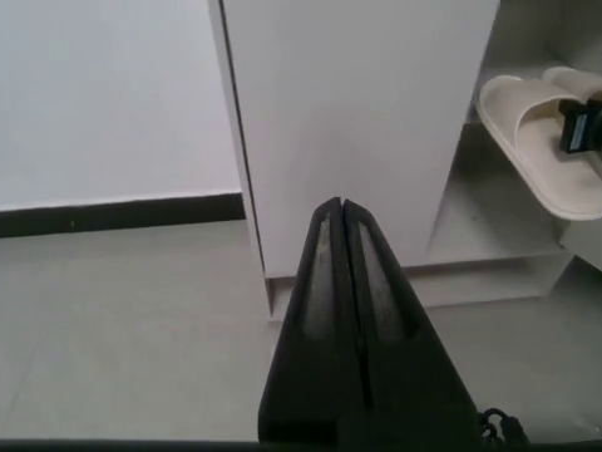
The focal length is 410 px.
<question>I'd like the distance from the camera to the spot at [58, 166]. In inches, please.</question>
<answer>23.5 inches</answer>
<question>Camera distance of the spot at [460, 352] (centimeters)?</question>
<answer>54.8 centimeters</answer>
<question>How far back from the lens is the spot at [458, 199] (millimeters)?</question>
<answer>560 millimeters</answer>
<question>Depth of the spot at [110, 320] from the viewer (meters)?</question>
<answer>0.582 meters</answer>
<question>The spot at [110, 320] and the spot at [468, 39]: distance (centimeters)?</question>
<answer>55.7 centimeters</answer>
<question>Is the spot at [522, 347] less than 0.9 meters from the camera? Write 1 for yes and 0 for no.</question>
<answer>1</answer>
